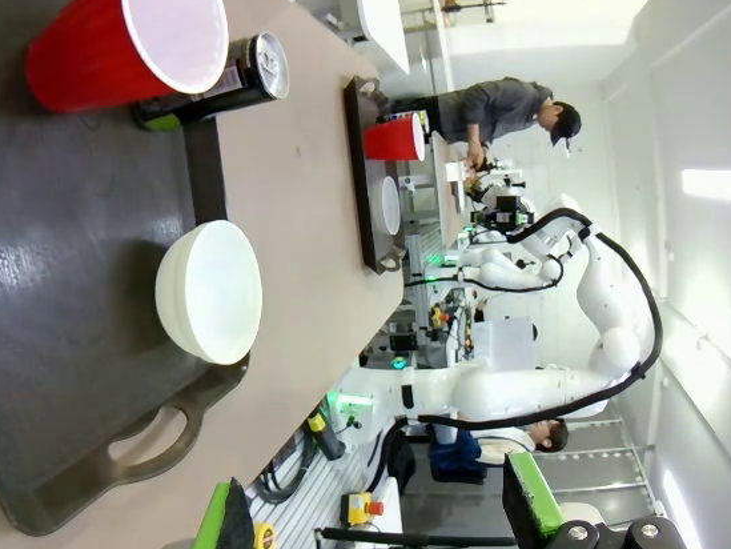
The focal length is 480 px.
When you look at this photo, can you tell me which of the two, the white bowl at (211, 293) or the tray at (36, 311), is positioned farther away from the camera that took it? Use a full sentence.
As for the white bowl at (211, 293) and the tray at (36, 311), the farther away is the white bowl.

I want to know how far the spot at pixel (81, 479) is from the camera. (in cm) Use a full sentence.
The distance between the lens and the spot at pixel (81, 479) is 25.9 centimeters.

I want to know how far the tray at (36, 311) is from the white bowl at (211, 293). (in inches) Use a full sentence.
Taking depth into account, the tray at (36, 311) and the white bowl at (211, 293) are 5.5 inches apart.

